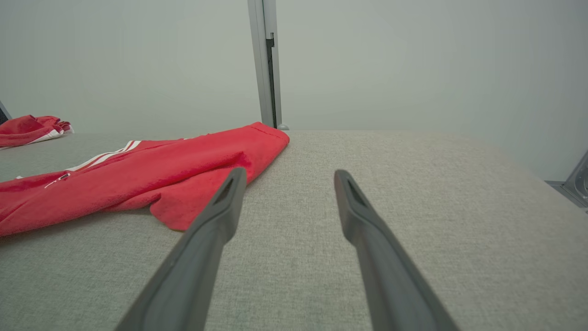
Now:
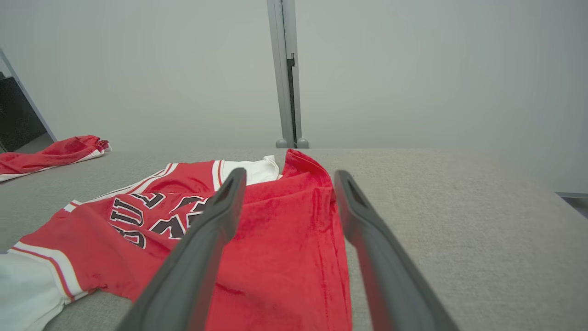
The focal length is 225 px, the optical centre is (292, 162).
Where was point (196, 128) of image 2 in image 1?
[169, 111]
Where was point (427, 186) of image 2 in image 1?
[407, 163]
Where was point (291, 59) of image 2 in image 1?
[270, 40]
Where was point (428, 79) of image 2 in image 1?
[409, 64]
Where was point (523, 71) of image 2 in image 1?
[501, 58]
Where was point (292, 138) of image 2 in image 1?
[272, 123]
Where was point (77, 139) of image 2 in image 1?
[33, 118]
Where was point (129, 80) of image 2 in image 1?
[94, 58]
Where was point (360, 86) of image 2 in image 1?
[342, 70]
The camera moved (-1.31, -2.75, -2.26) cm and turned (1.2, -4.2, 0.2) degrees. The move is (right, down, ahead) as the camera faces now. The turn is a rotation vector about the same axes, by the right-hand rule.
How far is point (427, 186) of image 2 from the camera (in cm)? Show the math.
In image 1: (407, 163)
Lens distortion: small
Without the rotation = (407, 163) rotated by (-1.2, 4.2, -0.2) degrees = (429, 167)
Disparity in y = 167 - 186 = -19 px
Pixels from centre = 167 - 162 = 5 px
Depth = (focal length × move down - pixels from centre × move ahead) / disparity = (225 × (-2.75) - 5 × (-2.26)) / (-19) = (-618.75 - (-11.3)) / (-19) = -607.45 / (-19) = 32.0 cm
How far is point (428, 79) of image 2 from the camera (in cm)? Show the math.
In image 1: (409, 64)
Lens distortion: small
Without the rotation = (409, 64) rotated by (-1.2, 4.2, -0.2) degrees = (429, 65)
Disparity in y = 65 - 79 = -14 px
Pixels from centre = 65 - 162 = -97 px
Depth = (focal length × move down - pixels from centre × move ahead) / disparity = (225 × (-2.75) - (-97) × (-2.26)) / (-14) = (-618.75 - 219.22) / (-14) = -837.97 / (-14) = 59.9 cm
